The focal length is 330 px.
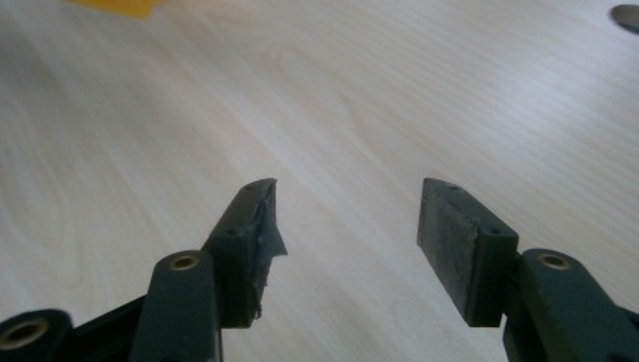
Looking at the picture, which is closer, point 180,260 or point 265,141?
point 180,260

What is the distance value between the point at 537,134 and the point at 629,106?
79 millimetres

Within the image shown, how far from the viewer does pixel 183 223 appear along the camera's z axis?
0.190 metres

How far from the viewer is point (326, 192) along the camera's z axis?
7.88 inches

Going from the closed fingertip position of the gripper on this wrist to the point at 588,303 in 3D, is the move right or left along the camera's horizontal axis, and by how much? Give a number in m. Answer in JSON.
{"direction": "right", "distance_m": 0.037}

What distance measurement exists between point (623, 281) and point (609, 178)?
6.7 centimetres

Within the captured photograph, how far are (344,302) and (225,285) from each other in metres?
0.108

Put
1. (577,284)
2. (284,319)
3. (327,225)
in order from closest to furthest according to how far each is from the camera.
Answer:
(577,284) → (284,319) → (327,225)

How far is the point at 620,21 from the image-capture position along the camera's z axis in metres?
0.286

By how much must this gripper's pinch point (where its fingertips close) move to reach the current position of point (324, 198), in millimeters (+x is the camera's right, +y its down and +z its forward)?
(-5, 4, 86)

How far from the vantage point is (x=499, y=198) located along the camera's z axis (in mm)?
197

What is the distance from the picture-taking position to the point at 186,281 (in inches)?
2.41

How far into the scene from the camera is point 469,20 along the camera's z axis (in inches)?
11.42

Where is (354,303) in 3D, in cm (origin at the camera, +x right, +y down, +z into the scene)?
(1.8, 6.3, 16.6)

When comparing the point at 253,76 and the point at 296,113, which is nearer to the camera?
the point at 296,113

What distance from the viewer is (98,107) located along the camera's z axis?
23.9 cm

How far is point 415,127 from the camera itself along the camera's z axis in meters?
0.226

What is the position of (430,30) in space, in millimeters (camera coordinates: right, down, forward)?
(97, -130, 283)

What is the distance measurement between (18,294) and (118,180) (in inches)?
2.99

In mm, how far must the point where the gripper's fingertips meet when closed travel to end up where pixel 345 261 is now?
75

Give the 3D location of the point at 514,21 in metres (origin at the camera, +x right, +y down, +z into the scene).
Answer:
(0.174, -0.141, 0.289)

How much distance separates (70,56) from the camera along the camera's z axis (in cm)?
27.0

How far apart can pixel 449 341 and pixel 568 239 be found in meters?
0.093

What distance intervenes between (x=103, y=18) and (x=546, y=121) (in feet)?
1.242

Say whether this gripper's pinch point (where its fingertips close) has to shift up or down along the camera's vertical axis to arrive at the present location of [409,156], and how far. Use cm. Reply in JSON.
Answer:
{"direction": "up", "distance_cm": 2.3}

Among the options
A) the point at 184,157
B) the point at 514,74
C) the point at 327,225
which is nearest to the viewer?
the point at 327,225

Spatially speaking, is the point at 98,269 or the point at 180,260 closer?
the point at 180,260
